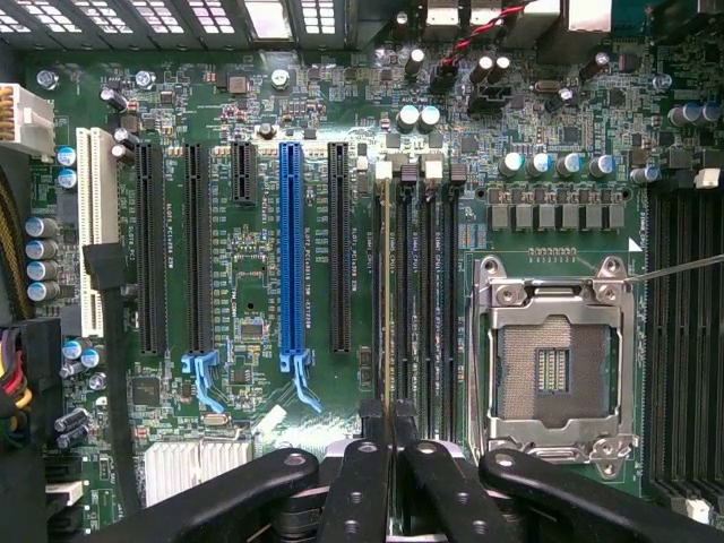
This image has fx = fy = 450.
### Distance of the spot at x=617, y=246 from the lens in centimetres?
~20cm

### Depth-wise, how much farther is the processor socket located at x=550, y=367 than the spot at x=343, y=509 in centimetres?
~12cm

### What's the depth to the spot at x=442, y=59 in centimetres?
~20cm

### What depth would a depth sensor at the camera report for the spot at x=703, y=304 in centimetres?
~20cm

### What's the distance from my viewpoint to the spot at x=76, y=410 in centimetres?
~20cm

